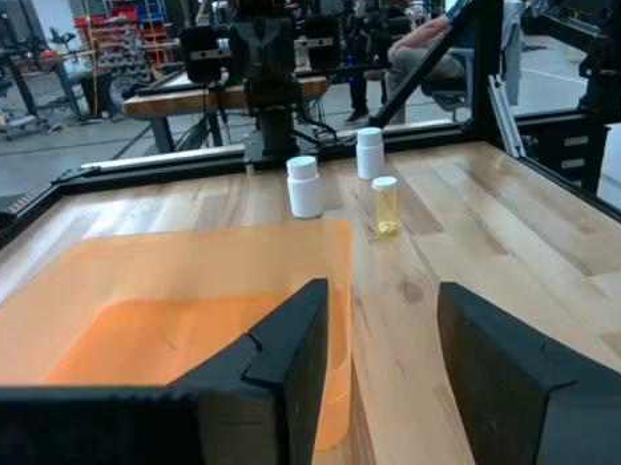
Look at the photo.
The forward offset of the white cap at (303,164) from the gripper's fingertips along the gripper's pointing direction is 43 centimeters.
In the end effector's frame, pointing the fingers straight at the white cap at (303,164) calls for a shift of 7 centimeters left and 5 centimeters down.
